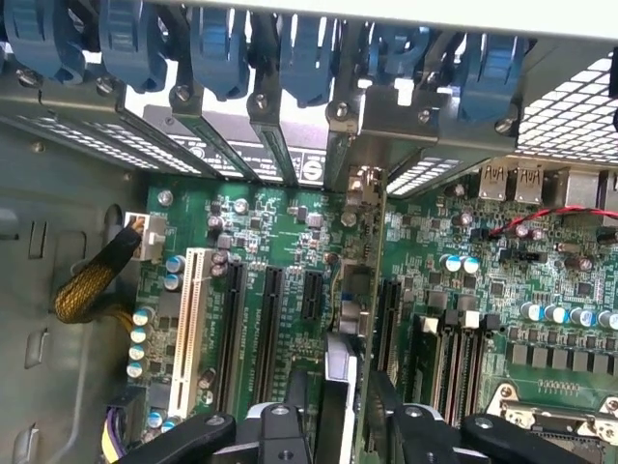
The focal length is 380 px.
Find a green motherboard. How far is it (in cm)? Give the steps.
Pixel: (537, 360)
Endpoints: (137, 302), (606, 327)
Apparent span = sqrt((606 - 137)^2 + (327 - 302)^2) = 470 px
Real span ≈ 25.3 cm
Distance = focal length * real span / apparent span = 380 * 25.3 / 470 = 20.5 cm
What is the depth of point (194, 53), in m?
0.083
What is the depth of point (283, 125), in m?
0.104
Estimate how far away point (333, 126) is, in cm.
9.6
